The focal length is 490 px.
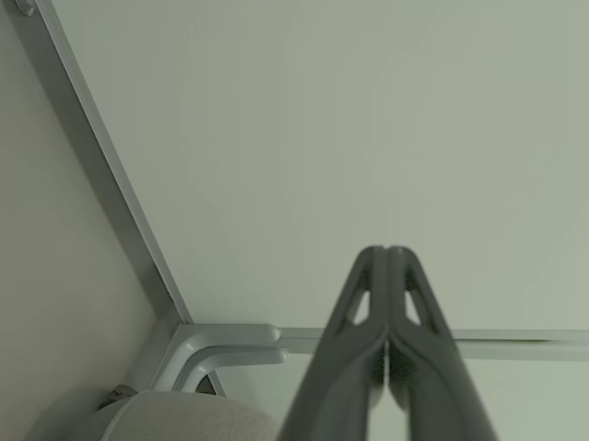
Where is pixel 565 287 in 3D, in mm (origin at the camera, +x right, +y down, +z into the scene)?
(416, 102, 696)

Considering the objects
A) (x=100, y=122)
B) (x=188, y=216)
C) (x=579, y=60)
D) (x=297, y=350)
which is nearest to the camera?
(x=579, y=60)

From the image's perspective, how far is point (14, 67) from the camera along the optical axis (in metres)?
0.66

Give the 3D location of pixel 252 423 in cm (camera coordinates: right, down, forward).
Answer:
(-5.1, 25.9, 63.0)

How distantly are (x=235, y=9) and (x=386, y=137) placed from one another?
228mm

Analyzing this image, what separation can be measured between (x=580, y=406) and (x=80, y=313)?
881 millimetres

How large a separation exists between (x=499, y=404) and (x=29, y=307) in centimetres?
79.6

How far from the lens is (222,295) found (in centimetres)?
86.2

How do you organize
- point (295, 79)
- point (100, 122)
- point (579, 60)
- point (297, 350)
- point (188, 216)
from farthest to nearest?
point (297, 350), point (188, 216), point (100, 122), point (295, 79), point (579, 60)

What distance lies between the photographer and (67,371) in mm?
733

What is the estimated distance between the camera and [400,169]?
638 mm

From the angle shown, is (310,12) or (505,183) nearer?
(310,12)

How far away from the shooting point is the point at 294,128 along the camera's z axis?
2.090 ft

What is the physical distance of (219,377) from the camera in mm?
1026

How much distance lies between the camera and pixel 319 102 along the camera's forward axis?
606 millimetres

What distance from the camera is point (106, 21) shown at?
1.989ft

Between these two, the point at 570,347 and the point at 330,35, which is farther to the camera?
the point at 570,347

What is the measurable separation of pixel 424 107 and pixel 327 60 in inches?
5.02

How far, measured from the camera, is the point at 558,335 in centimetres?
76.2

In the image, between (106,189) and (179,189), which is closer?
(179,189)

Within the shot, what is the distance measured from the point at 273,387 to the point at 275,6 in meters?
0.74

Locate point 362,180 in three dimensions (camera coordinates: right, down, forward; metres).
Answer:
(0.095, -0.054, 0.662)

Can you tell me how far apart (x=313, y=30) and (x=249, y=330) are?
1.783ft
